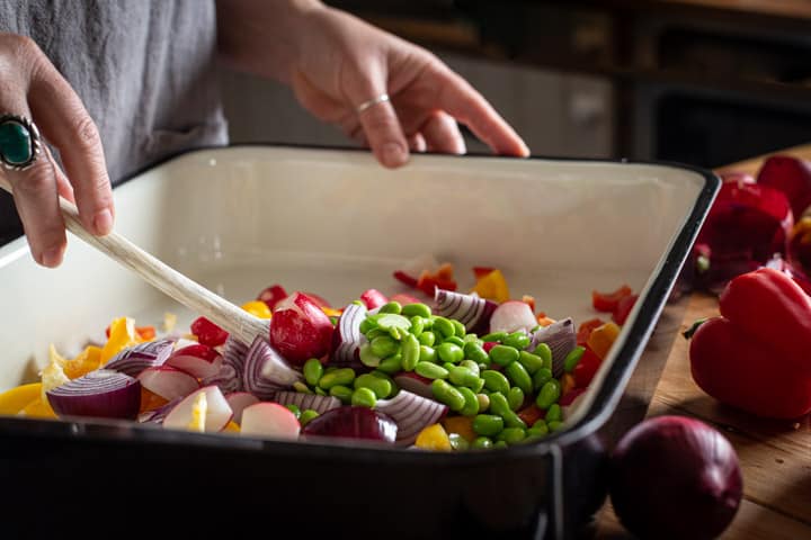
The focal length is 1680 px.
Query: From this vantage point, how far off is the halved radish seen at <212, 411>?
Result: 36.9 inches
Query: How much more distant than the sliced red onion seen at <98, 396> is point <524, 228>?
Result: 11.6 inches
Query: distance from the halved radish seen at <212, 411> to the sliced red onion seen at <98, 396>?
Result: 3.7 inches
Query: how far between point <279, 354> and point <444, 272>
Result: 11.4 inches
Query: Checking: how far is point <524, 228> from point <478, 460>?
Result: 20.6 inches
Query: From the camera, how far is point <444, 272>?
Result: 50.1 inches
Query: Pick the nearer of point <478, 460> and point <279, 354>.
Result: point <478, 460>
